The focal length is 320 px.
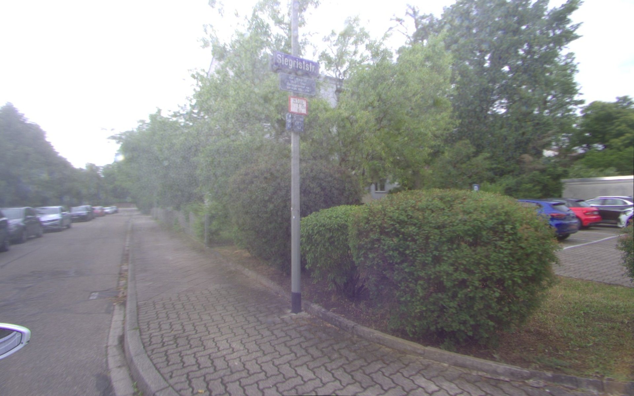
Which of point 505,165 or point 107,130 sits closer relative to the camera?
point 107,130

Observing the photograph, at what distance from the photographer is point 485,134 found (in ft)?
83.6

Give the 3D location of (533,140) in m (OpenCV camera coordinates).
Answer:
(13.42, -3.81, 20.16)

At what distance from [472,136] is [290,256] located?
25721 millimetres

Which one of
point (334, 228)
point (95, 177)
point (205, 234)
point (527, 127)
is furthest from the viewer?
point (95, 177)

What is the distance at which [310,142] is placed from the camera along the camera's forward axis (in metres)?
6.12

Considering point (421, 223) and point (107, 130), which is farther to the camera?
point (107, 130)

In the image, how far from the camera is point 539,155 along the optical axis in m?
21.5

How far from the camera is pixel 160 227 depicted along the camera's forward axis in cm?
1917

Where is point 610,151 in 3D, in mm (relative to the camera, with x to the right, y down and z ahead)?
(33135, -5659, 36629)

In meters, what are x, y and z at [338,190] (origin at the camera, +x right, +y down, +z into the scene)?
(0.37, -0.23, 5.53)

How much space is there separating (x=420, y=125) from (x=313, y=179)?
3709mm

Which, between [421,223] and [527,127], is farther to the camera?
[527,127]

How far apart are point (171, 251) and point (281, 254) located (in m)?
5.35

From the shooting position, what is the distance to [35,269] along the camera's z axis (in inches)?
301

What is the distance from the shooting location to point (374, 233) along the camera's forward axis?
3.18 meters

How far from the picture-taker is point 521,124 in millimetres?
20576

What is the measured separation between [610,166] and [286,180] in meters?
41.9

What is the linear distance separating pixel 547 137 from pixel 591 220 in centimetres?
666

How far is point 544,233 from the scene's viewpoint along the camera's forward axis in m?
2.72

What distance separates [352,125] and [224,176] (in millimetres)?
3555

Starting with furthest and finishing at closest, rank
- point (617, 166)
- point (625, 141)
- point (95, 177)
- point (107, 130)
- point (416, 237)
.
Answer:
point (95, 177) > point (625, 141) > point (617, 166) > point (107, 130) > point (416, 237)

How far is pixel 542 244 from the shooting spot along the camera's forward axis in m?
2.62
